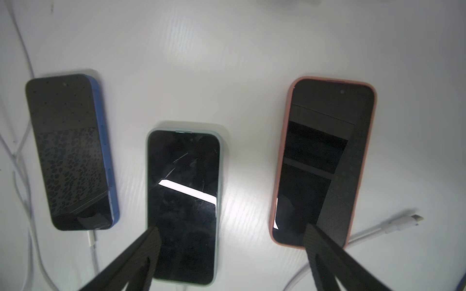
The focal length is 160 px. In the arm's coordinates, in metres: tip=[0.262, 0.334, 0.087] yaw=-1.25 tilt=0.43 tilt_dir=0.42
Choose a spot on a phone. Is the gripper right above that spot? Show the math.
Phone: at (65, 105)
Where the gripper would land: (234, 193)
Offset right in the image ≈ -0.165 m
Offset up in the image ≈ 0.081 m
Image right, in the arm's axes = (cos(yaw), sin(yaw)) = (cos(-1.25), sin(-1.25)) = (0.315, -0.949)
Image up, in the arm's axes = (-sin(yaw), cos(yaw)) = (0.949, 0.315)
Move = offset right * image right + offset up * image up = -0.165 * (0.315, -0.949) + 0.081 * (0.949, 0.315) = (0.025, 0.182) m
Target = tip + move = (0.262, 0.334) + (0.025, 0.182) = (0.287, 0.516) m
Length of the move = sqrt(0.025^2 + 0.182^2) = 0.184 m
Lined up (within 0.02 m)? 0.184 >= 0.02, so no
